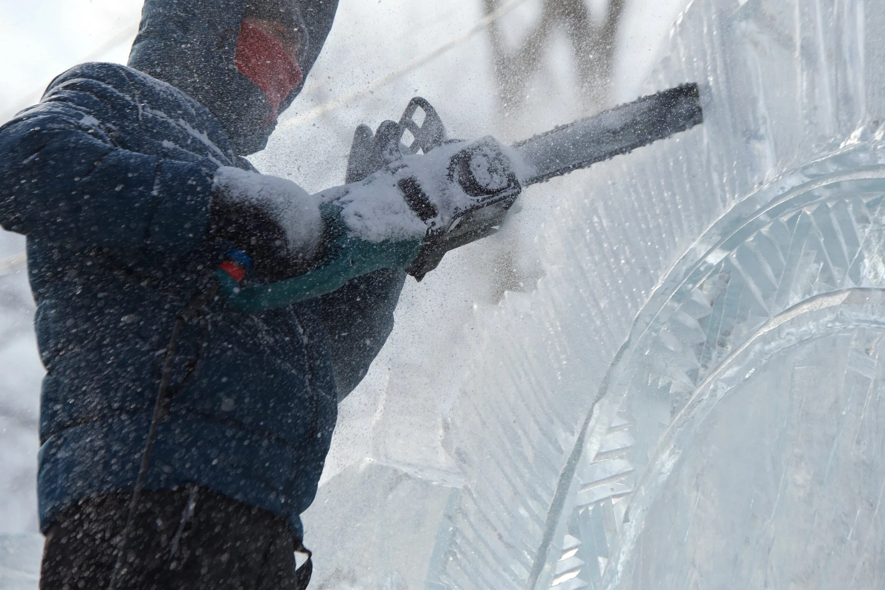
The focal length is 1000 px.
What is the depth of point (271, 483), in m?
1.47
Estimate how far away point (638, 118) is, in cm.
164.3
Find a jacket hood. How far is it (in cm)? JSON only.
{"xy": [216, 20], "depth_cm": 189.9}
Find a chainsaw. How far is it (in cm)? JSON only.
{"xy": [454, 188], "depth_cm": 156.4}
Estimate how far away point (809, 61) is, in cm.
136.1
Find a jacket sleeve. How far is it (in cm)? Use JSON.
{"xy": [90, 175], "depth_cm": 141.0}
